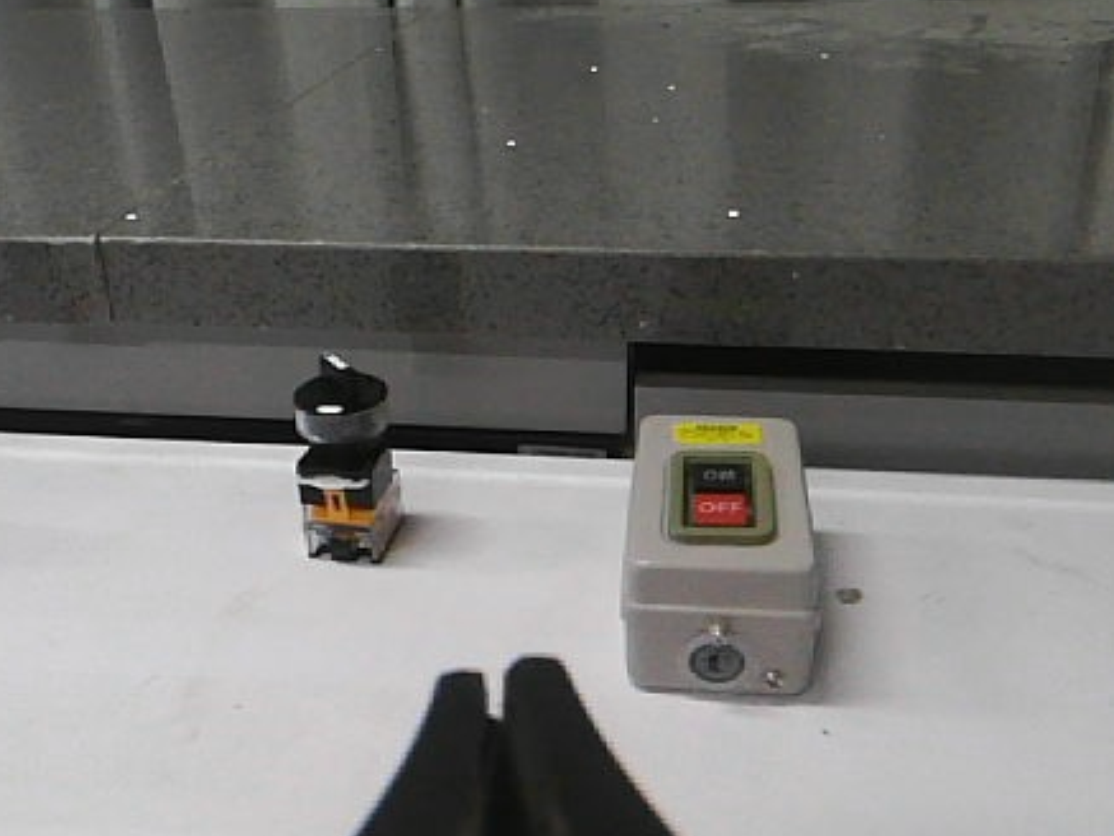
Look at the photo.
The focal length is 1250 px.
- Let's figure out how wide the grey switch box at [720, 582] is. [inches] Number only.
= 2.2
